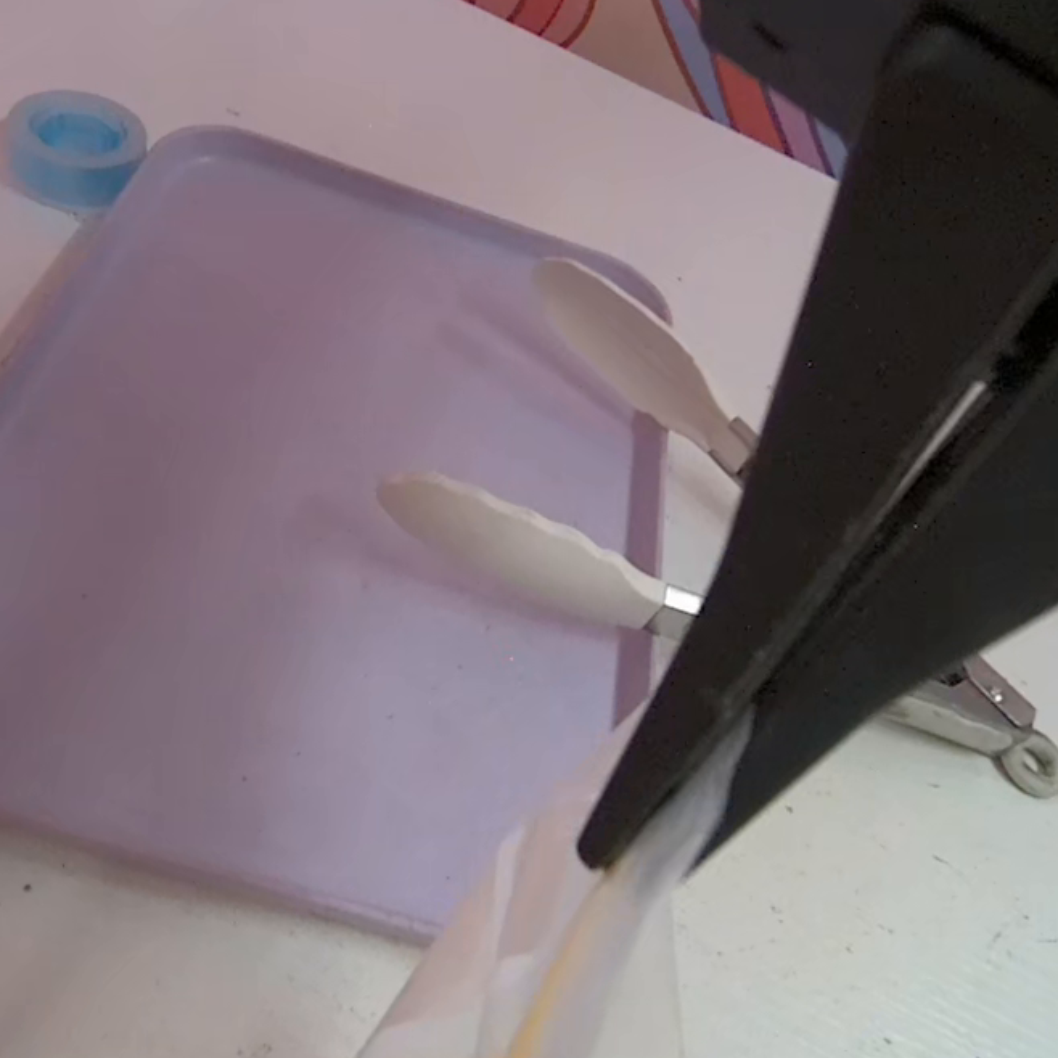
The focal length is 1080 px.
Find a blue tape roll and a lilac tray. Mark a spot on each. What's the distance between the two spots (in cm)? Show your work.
Blue tape roll: pixel (82, 145), depth ≈ 43.4 cm
Lilac tray: pixel (147, 648), depth ≈ 30.9 cm
Gap across the image ≈ 19.6 cm
Depth gap = 43.4 - 30.9 = 12.5 cm
Distance = sqrt(gap across the image^2 + depth gap^2) = sqrt(19.6^2 + 12.5^2) = 23.2 cm
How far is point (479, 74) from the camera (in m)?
0.584
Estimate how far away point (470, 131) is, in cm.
53.9
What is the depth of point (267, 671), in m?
0.314
